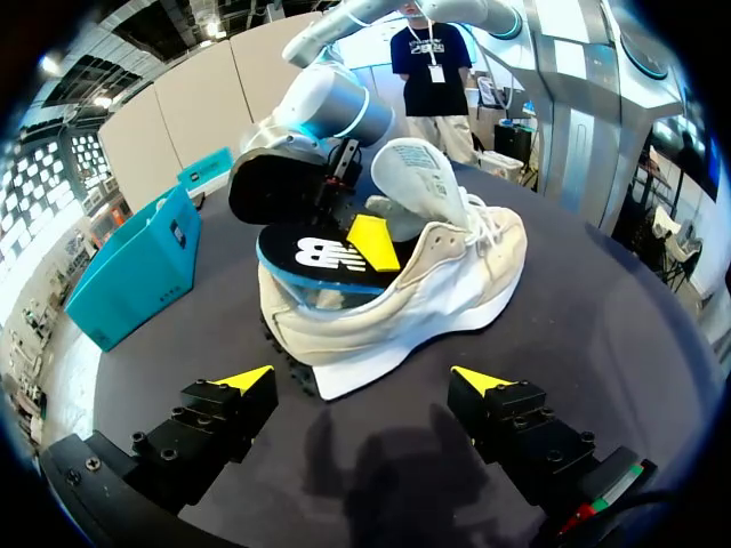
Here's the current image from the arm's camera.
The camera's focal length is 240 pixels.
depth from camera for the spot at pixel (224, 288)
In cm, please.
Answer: 32.6
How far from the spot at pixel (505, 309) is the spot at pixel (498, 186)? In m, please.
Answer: 0.313
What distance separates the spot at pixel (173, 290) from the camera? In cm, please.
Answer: 32.0
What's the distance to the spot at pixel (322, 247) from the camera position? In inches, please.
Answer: 5.9
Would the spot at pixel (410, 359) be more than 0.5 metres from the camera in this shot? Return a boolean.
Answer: False
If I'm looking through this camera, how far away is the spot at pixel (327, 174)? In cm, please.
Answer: 19.8
